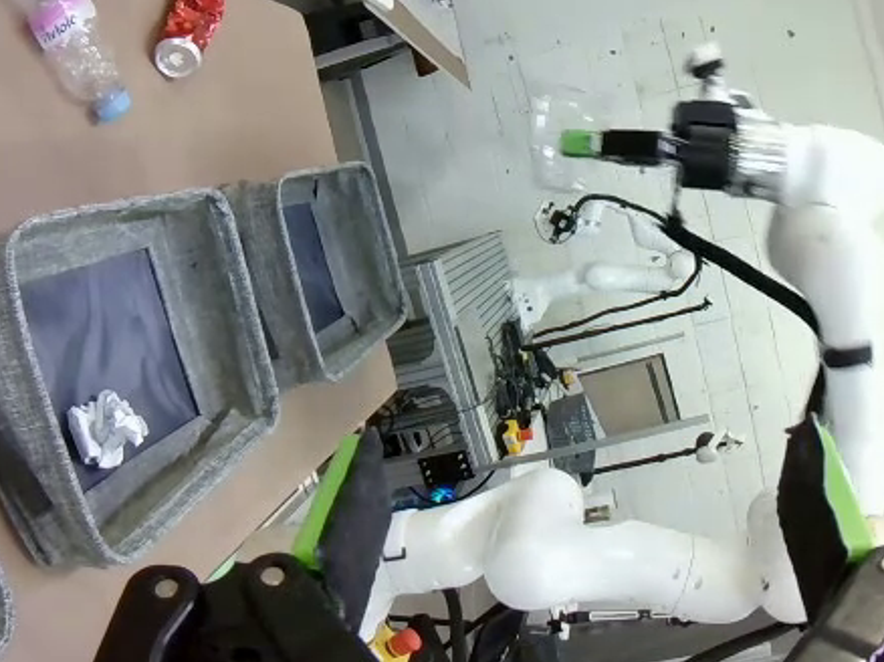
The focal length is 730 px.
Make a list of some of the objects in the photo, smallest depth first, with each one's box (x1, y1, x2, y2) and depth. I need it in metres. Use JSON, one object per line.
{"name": "crumpled white paper", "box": [67, 390, 149, 468], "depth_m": 0.452}
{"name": "gray fabric bin", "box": [226, 163, 408, 390], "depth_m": 0.932}

